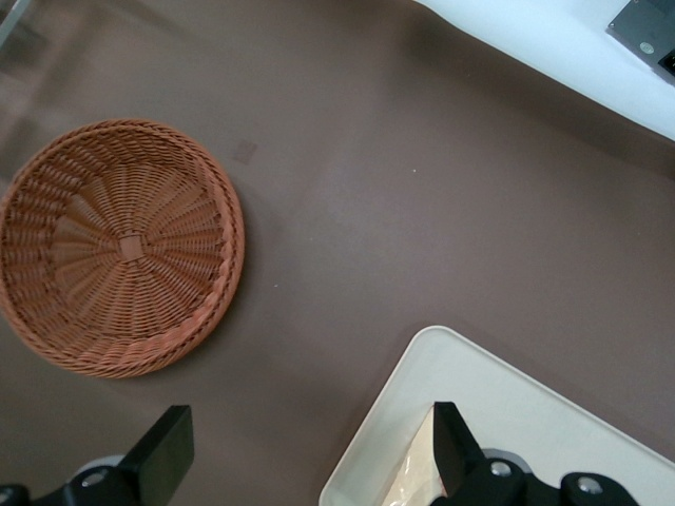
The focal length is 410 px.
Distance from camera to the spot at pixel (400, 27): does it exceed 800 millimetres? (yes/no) No
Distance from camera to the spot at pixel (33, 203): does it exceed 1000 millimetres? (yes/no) No
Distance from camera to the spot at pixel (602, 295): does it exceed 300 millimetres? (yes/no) Yes
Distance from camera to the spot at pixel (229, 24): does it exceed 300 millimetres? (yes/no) Yes
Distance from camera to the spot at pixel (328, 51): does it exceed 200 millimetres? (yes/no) Yes
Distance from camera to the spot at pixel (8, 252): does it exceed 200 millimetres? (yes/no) Yes
